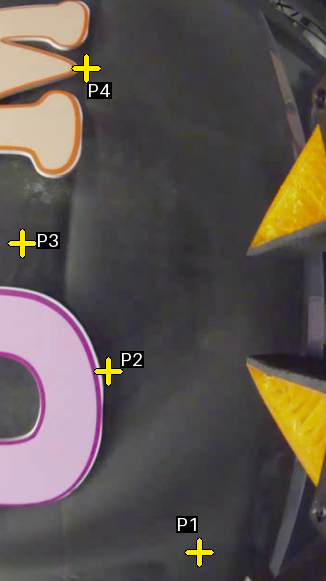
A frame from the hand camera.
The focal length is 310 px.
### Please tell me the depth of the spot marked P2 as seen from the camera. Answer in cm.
28.9

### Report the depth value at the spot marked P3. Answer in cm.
25.5

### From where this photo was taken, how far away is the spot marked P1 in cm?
33.7

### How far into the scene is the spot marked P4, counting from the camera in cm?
26.6

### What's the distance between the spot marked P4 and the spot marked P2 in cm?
32.5

